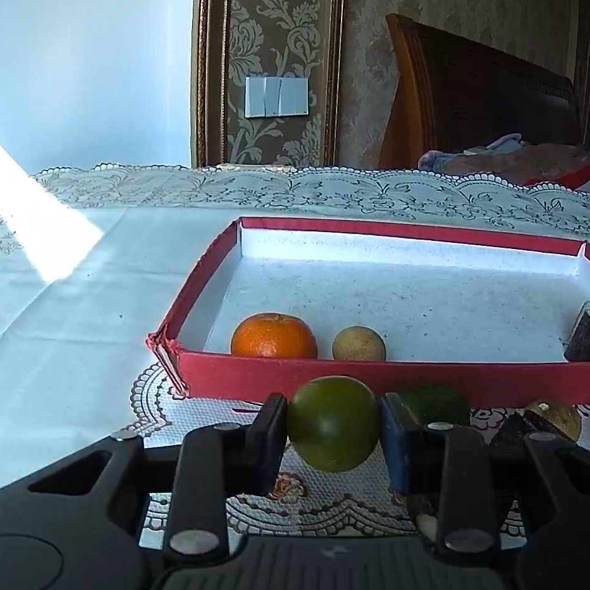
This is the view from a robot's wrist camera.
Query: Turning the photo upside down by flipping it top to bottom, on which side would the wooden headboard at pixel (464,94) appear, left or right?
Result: Right
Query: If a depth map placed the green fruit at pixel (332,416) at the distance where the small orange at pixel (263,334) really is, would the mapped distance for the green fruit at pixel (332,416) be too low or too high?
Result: Too high
